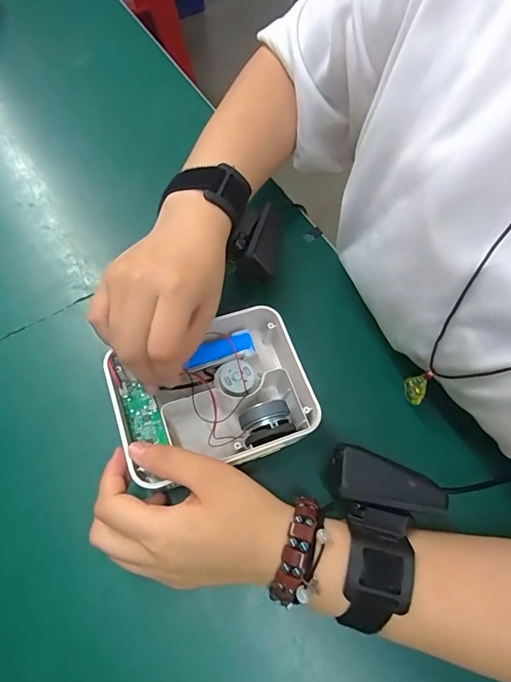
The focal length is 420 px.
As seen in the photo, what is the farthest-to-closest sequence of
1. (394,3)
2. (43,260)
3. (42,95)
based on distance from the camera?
1. (42,95)
2. (43,260)
3. (394,3)

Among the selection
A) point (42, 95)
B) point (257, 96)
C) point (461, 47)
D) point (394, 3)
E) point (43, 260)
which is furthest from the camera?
point (42, 95)

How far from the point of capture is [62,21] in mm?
516

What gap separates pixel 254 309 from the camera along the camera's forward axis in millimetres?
307

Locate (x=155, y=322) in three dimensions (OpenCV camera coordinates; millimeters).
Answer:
(-57, -10, 236)

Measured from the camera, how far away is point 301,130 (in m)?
0.339

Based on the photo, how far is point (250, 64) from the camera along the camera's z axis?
352 millimetres

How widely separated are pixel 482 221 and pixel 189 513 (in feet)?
0.707

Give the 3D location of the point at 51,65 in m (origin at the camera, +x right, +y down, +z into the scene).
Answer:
(-0.237, -0.320, 0.484)

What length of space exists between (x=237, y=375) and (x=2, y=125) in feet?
1.289

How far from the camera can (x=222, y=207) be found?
28.8cm

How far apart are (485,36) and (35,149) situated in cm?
41.9

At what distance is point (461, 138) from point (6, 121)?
460 mm

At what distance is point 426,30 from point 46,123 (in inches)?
16.01

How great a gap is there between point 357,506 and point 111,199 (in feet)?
1.208

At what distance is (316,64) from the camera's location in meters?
0.309

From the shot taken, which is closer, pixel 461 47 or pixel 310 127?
pixel 461 47

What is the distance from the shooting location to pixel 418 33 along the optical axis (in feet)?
0.715

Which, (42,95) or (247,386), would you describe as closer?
(247,386)

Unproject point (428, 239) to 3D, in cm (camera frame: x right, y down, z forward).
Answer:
(9.6, -5.7, 23.3)

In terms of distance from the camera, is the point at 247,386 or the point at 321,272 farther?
the point at 321,272

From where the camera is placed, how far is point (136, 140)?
1.594 feet

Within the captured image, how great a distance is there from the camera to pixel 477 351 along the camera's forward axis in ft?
0.767
